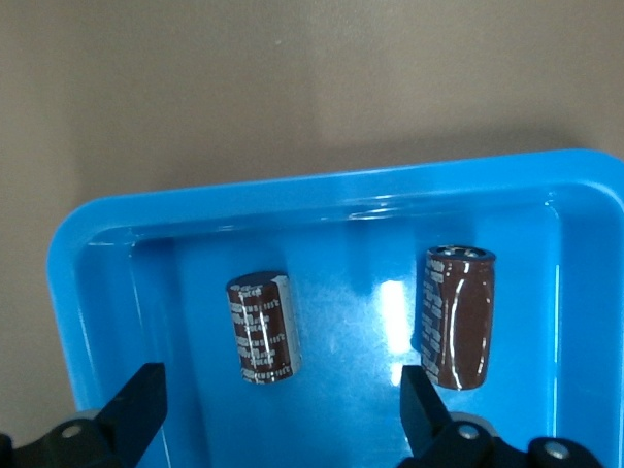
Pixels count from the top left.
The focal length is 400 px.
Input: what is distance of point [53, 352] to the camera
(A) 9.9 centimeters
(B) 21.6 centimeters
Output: B
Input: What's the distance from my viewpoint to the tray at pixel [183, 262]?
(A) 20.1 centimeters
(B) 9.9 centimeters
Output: A
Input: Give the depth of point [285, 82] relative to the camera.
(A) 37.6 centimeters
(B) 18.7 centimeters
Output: B
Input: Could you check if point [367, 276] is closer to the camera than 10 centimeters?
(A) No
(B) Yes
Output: A
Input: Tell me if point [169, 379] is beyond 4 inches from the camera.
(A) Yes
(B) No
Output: A
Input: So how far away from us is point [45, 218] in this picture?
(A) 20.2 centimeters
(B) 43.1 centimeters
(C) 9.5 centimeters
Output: A
